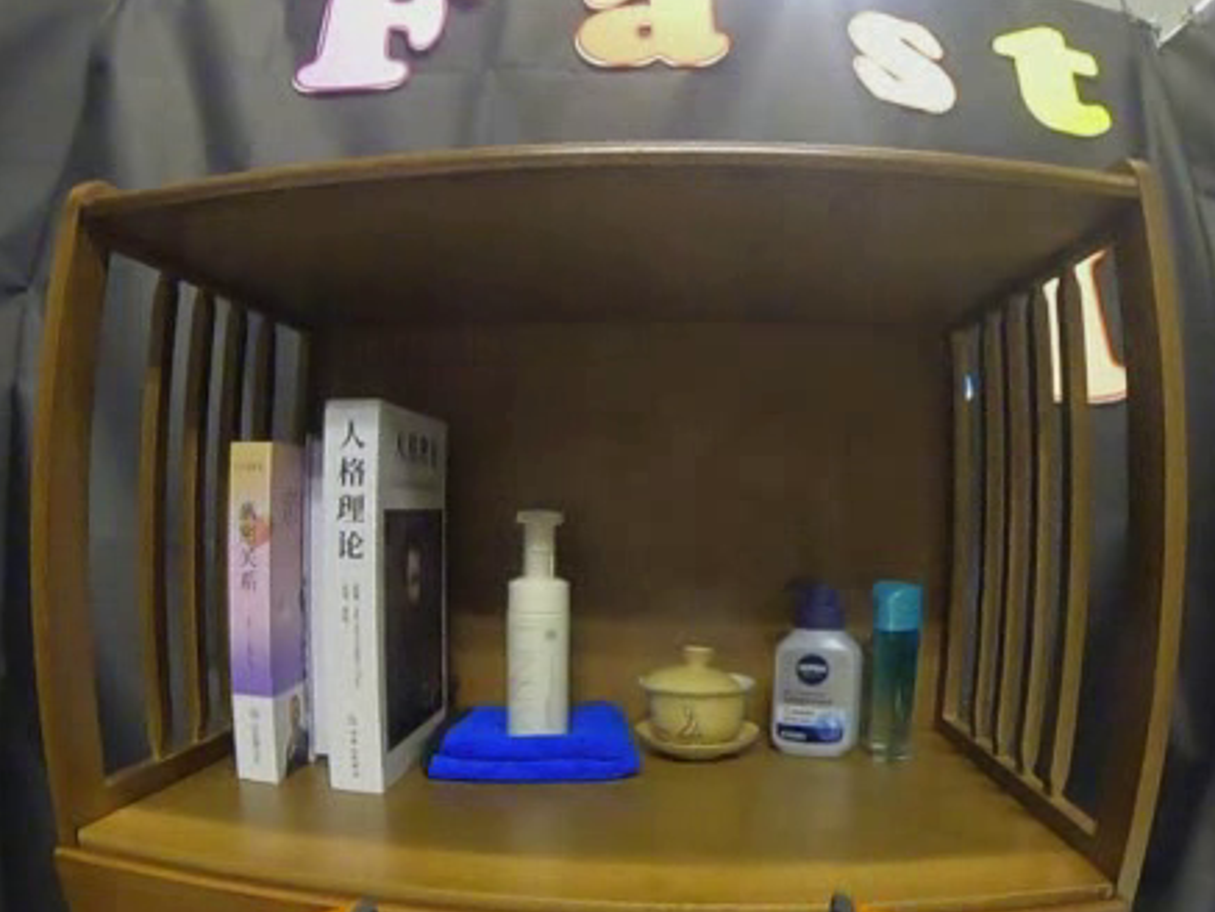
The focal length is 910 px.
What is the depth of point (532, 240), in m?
0.489
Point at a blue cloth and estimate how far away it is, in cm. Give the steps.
Position in the image: (476, 754)
Edges: (436, 748), (633, 739)
Apparent size = √((633 − 436)² + (748 − 739)²) = 197 px
Real size ≈ 12.6 cm
Depth = focal length × real size ÷ apparent size = 910 × 12.6 ÷ 197 = 58.2 cm
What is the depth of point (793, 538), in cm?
70.5
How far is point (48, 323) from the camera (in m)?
0.380
